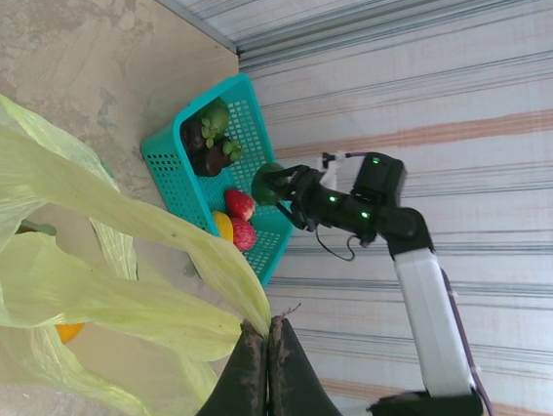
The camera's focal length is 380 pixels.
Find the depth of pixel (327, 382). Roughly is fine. It's roughly 85 cm from the lens.
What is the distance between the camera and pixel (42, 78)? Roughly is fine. Estimated at 44 cm.
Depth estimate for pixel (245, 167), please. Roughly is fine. It's 78 cm away.
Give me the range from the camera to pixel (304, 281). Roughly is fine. The camera is 87 cm from pixel (304, 281).
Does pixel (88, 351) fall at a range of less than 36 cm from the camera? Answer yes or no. no
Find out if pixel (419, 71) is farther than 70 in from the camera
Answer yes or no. no
